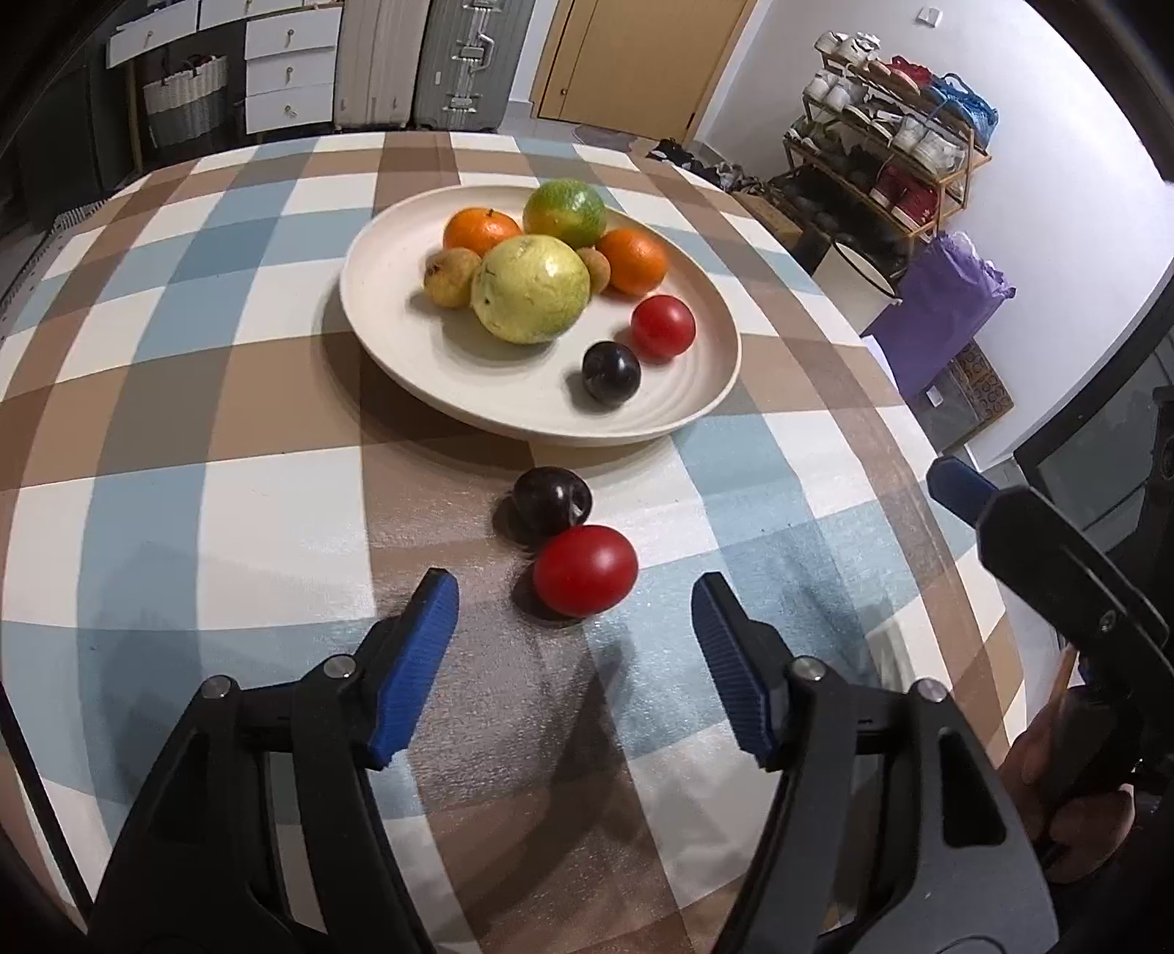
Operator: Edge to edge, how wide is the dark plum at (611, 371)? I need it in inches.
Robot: 1.2 inches
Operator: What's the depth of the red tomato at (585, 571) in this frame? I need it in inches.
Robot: 5.8 inches
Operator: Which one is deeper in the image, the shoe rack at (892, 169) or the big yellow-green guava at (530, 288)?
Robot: the shoe rack
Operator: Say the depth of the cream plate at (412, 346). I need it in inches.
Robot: 8.4 inches
